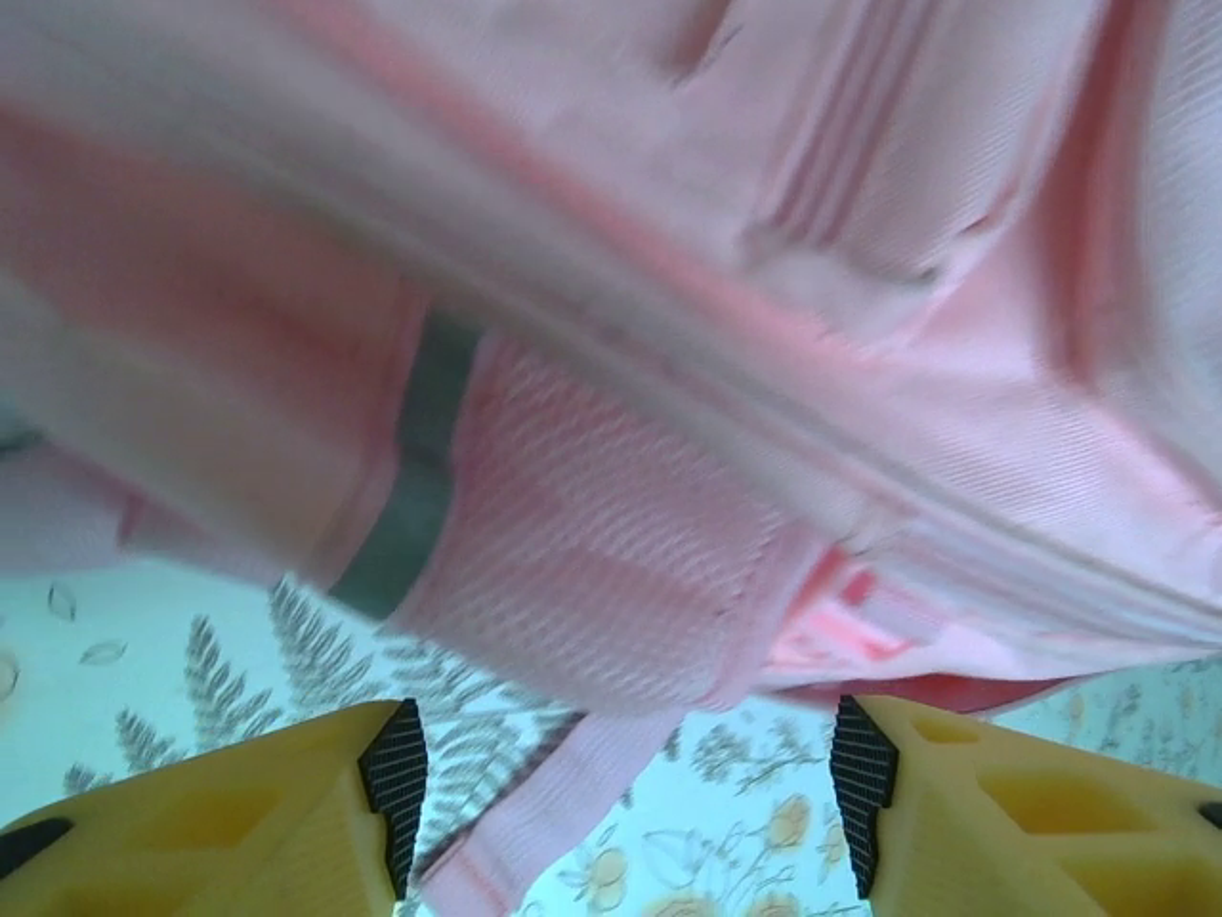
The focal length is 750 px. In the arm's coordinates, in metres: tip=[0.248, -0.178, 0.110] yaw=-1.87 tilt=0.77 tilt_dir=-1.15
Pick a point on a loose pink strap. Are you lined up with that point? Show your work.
Loose pink strap: at (556, 812)
Spot straight below the gripper: (385, 619)
Offset right in the image ≈ 0.045 m
Offset up in the image ≈ -0.057 m
Image right, in the arm's axes = (cos(yaw), sin(yaw)) = (cos(-1.87), sin(-1.87)) = (-0.295, -0.956)
Image up, in the arm's axes = (-sin(yaw), cos(yaw)) = (0.956, -0.295)
Move = offset right · image right + offset up · image up = 0.045 · (-0.295, -0.956) + (-0.057) · (0.956, -0.295) = (-0.068, -0.026) m
Target = tip + move = (0.248, -0.178) + (-0.068, -0.026) = (0.180, -0.204) m
Length of the move = √((-0.068)² + (-0.026)²) = 0.073 m
Lined up (within 0.02 m)? 0.073 ≥ 0.02, so no
